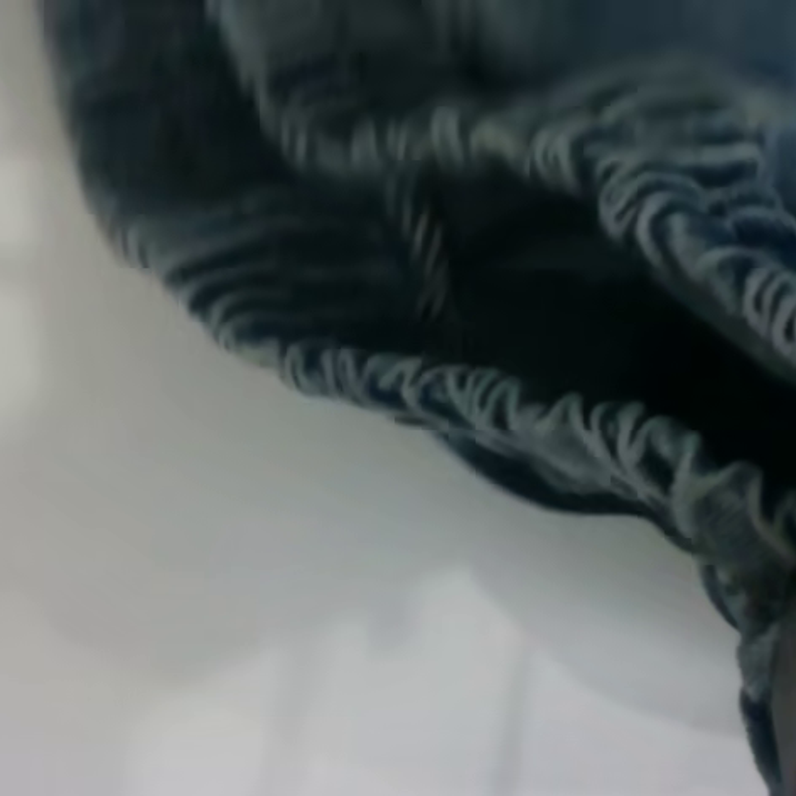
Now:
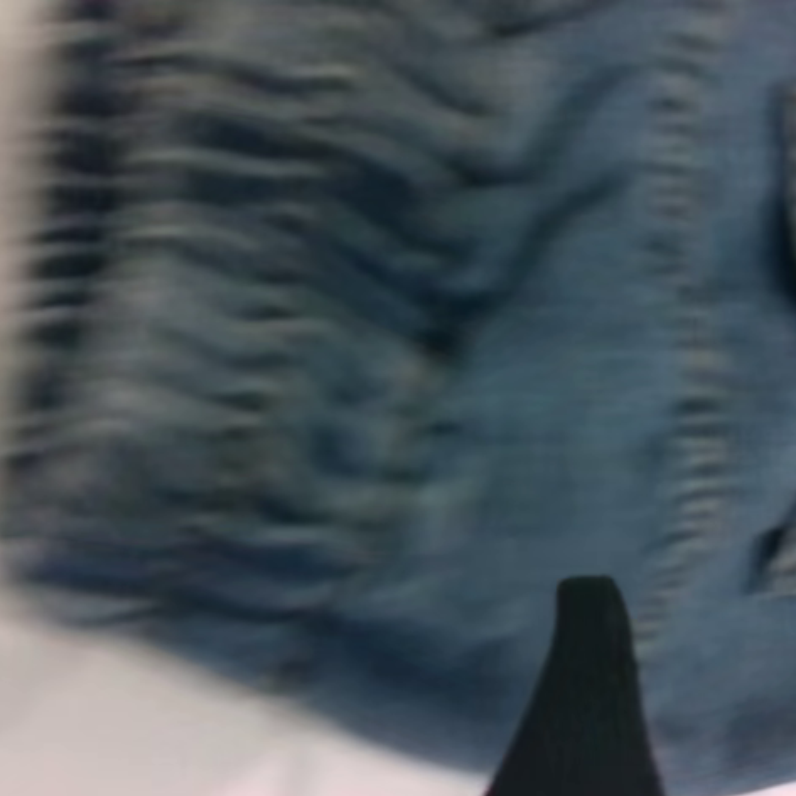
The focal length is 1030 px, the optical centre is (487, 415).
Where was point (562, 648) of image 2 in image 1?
on the gripper
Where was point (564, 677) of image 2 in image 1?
on the gripper
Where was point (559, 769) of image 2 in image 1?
on the gripper
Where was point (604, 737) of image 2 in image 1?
on the gripper
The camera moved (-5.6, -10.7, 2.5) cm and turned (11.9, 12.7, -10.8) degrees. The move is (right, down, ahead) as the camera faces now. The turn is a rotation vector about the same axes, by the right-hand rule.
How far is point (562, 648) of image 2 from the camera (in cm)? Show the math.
In image 1: it moves with the camera, so can't triangulate
Depth ~ 10.6 cm
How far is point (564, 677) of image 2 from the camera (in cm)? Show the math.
In image 1: it moves with the camera, so can't triangulate
Depth ~ 10.1 cm
